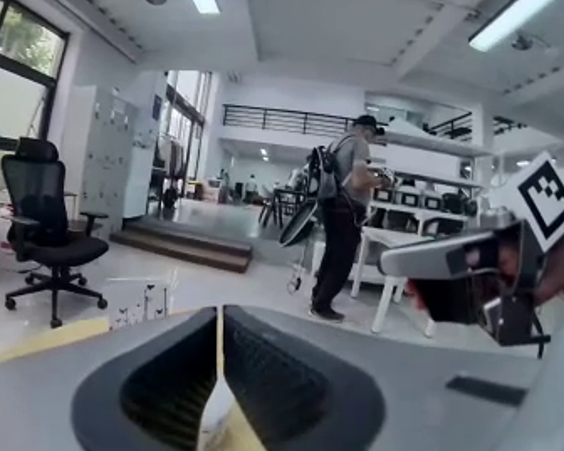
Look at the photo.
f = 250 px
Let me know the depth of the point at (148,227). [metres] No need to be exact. The camera is separated from the point at (148,227) by 3.2 m.
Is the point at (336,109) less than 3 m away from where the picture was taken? No.
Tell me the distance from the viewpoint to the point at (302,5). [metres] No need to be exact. The distance between the camera and the point at (302,5) comes out to 2.1 m.
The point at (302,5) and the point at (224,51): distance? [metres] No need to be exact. The segment joining the point at (302,5) and the point at (224,51) has a length of 1.5 m.
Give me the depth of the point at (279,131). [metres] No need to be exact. The point at (279,131) is at a depth of 4.7 m.
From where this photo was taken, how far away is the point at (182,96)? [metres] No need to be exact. The distance between the lens and the point at (182,96) is 4.2 m.
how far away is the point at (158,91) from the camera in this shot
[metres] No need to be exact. In camera coordinates, the point at (158,91) has a depth of 3.9 m.
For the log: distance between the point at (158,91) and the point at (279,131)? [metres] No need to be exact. The point at (158,91) and the point at (279,131) are 2.5 m apart.
